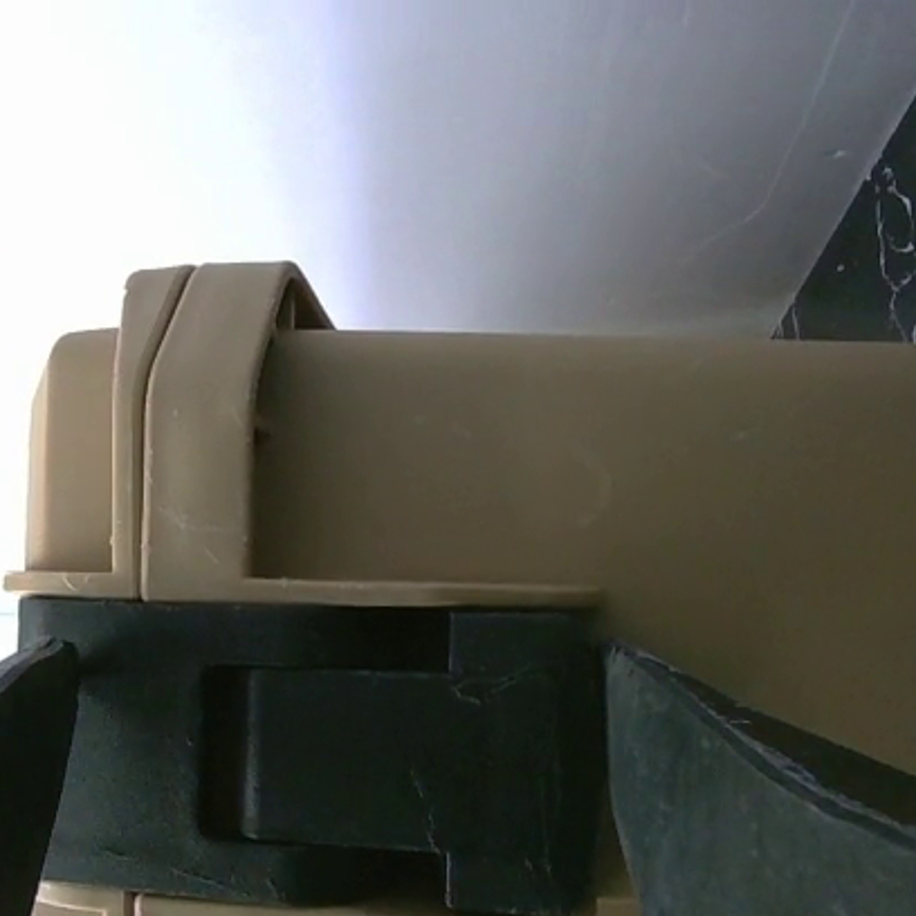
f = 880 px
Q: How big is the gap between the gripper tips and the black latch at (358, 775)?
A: Approximately 1.9 cm.
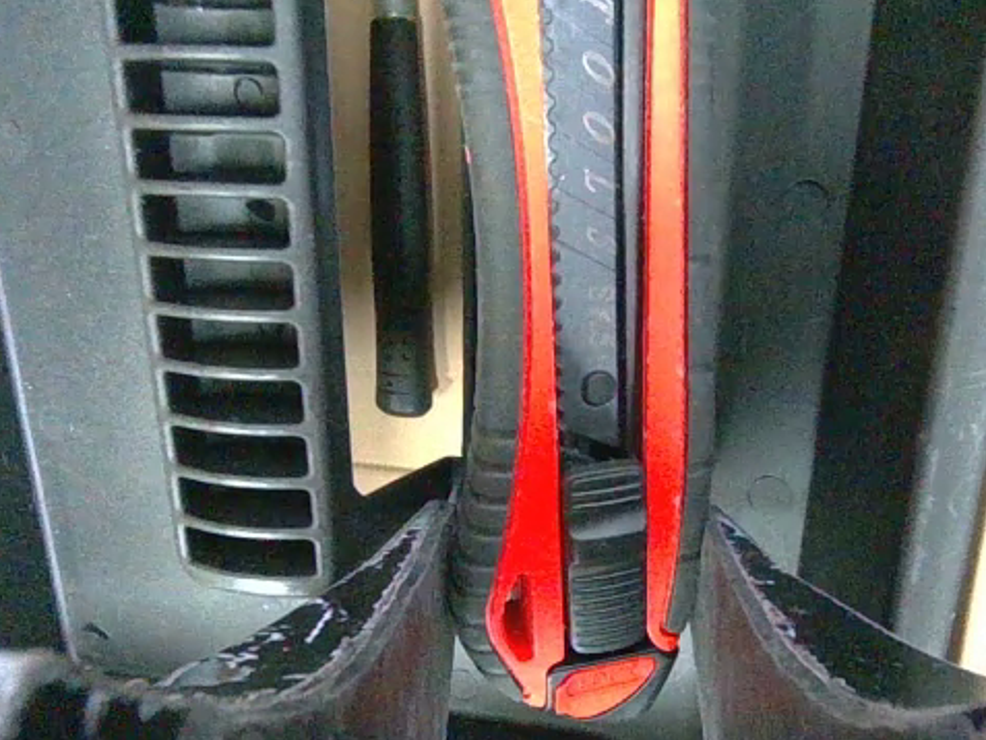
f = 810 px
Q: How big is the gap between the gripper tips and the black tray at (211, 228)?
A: Approximately 7.8 cm.
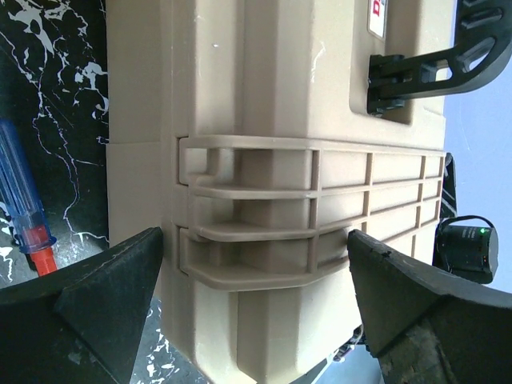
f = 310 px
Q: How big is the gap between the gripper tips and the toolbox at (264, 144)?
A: Approximately 4.8 cm.
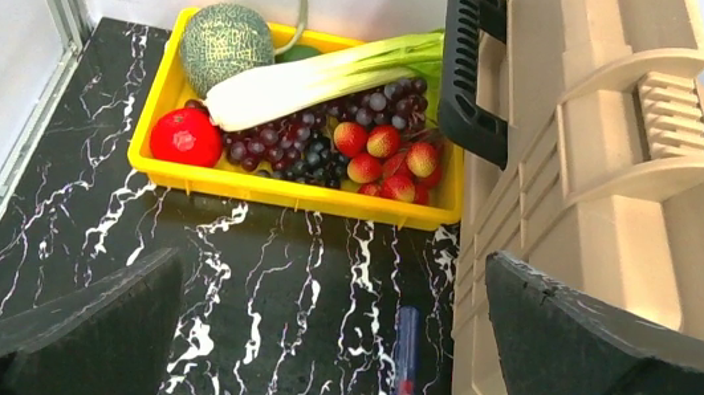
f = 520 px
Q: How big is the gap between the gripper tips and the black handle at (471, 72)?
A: Approximately 22.3 cm.
